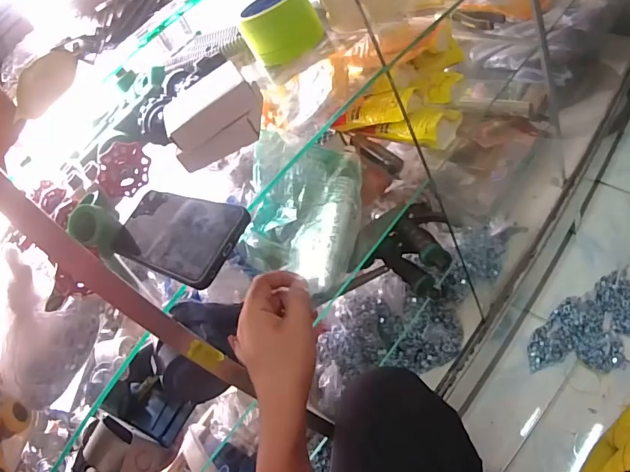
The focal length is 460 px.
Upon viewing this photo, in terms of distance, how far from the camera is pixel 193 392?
18.27 inches

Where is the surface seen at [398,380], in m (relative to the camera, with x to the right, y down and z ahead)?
(0.095, 0.171, 0.518)

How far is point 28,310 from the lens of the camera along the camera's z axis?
378 mm

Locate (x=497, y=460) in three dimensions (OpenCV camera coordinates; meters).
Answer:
(0.323, 0.416, 0.723)

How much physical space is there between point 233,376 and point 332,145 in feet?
1.12

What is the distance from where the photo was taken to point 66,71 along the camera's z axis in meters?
0.31

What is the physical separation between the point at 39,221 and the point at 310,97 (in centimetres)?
46.7

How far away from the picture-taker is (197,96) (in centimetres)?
45.6

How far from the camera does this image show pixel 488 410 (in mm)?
793

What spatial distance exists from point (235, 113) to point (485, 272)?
557 mm

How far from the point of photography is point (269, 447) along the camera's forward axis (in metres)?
0.37

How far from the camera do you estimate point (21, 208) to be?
258 millimetres

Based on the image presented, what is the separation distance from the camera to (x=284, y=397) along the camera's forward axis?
0.37m

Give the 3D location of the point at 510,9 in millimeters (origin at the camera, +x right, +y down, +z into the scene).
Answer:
(343, -428, 717)

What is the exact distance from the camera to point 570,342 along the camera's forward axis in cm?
77.1
